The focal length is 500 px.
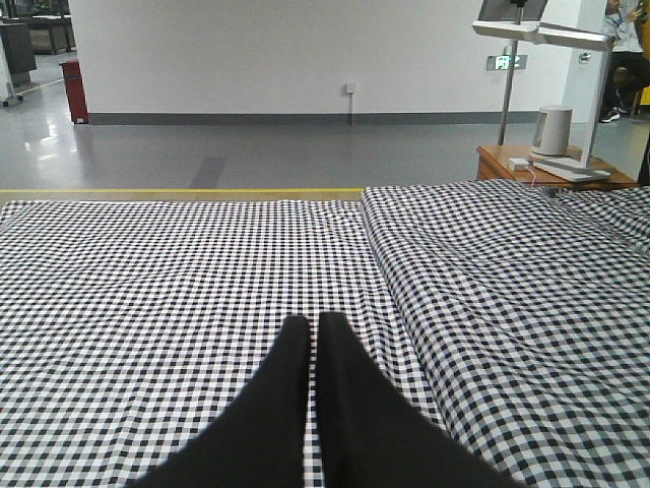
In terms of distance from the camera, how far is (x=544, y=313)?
2.616 feet

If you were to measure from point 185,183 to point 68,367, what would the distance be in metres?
2.382

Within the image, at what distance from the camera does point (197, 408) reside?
0.720 metres

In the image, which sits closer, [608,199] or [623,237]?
[623,237]

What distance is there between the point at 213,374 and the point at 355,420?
755 mm

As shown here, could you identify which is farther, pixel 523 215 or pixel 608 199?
pixel 608 199

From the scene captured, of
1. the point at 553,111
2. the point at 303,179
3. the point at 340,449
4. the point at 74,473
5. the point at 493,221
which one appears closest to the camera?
the point at 340,449

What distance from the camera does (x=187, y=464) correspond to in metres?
0.064

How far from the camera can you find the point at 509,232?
1.085 meters

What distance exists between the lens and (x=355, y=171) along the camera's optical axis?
3307 millimetres

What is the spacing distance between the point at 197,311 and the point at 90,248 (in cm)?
41.2

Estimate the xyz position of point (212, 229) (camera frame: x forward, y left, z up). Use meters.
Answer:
(1.294, 0.257, -0.014)

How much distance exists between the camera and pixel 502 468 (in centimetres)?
55.8

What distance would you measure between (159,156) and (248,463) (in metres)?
3.787

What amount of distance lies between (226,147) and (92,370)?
10.322 ft

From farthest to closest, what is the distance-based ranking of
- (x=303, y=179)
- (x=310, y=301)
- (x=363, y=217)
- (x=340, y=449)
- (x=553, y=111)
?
(x=303, y=179) > (x=553, y=111) > (x=363, y=217) > (x=310, y=301) > (x=340, y=449)

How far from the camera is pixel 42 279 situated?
3.525 ft

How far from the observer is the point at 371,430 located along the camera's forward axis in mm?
71

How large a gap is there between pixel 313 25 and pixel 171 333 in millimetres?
3762

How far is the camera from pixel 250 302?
3.198 ft

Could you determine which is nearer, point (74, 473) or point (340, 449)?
point (340, 449)

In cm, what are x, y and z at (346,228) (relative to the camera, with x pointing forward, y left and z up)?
(128.9, -8.7, -1.1)

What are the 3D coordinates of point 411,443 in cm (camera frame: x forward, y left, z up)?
(6.8, -1.3, -2.9)
